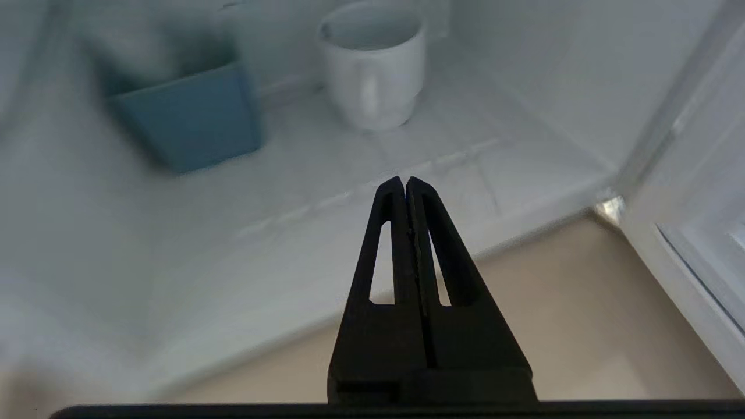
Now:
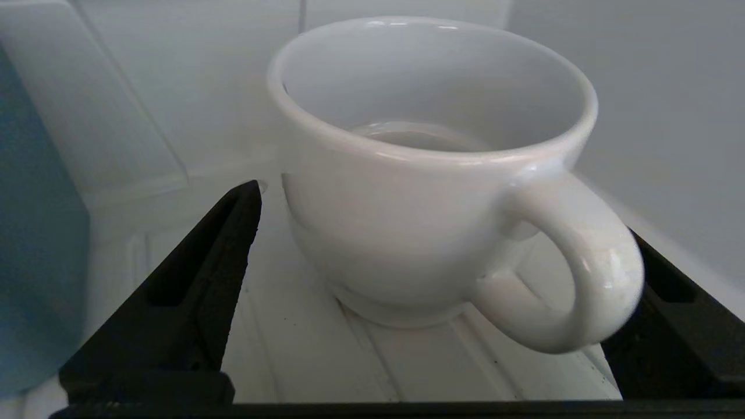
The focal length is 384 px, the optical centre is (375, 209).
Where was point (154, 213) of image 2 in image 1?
[281, 93]
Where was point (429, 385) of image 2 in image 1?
[404, 144]
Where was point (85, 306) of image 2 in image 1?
[263, 129]
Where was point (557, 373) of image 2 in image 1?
[457, 140]
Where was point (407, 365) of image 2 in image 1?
[396, 139]
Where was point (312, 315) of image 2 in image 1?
[357, 126]
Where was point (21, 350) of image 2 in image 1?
[255, 131]
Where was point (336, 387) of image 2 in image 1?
[367, 146]
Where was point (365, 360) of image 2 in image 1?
[379, 138]
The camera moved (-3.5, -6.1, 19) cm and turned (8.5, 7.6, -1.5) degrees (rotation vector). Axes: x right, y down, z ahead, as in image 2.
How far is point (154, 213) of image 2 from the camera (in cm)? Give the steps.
Same point in image 1: (281, 93)
Lens distortion: small
With the camera's turn undone = (281, 93) rotated by (-8.5, -7.6, 1.5) degrees = (231, 146)
Disparity in x = 231 − 154 = 77 px
Pixels from centre = 231 − 375 = -144 px
Depth = (focal length × move right − pixels from centre × move ahead) / disparity = (384 × (-3.5) − (-144) × 19) / 77 = (-1344 − (-2736)) / 77 = 1392 / 77 = 18.1 cm
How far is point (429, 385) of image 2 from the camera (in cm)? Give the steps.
Same point in image 1: (404, 144)
Lens distortion: small
With the camera's turn undone = (404, 144) rotated by (-8.5, -7.6, 1.5) degrees = (354, 202)
Disparity in y = 202 − 385 = -183 px
Pixels from centre = 202 − 209 = -7 px
Depth = (focal length × move down − pixels from centre × move ahead) / disparity = (384 × (-6.1) − (-7) × 19) / (-183) = (-2342.4 − (-133)) / (-183) = -2209.4 / (-183) = 12.1 cm
